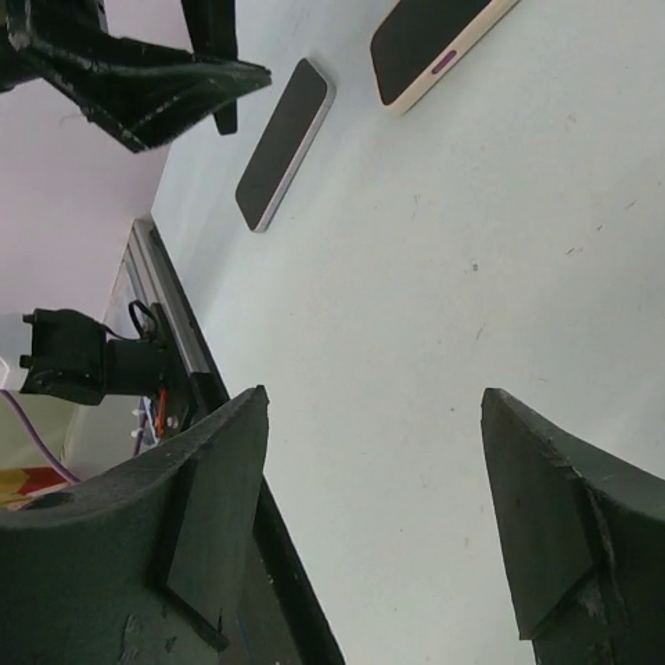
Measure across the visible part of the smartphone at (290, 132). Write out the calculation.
Real span ≈ 14.7 cm
Edge pixels: (246, 221), (320, 72)
Apparent span = sqrt((320 - 246)^2 + (221 - 72)^2) = 166 px
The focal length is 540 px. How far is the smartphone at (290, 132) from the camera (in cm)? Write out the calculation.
Depth = focal length * real span / apparent span = 540 * 14.7 / 166 = 47.8 cm
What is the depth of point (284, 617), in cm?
39.2
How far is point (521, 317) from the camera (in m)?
0.269
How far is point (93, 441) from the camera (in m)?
0.869
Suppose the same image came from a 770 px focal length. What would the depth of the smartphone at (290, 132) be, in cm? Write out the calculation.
Depth = focal length * real span / apparent span = 770 * 14.7 / 166 = 68.2 cm
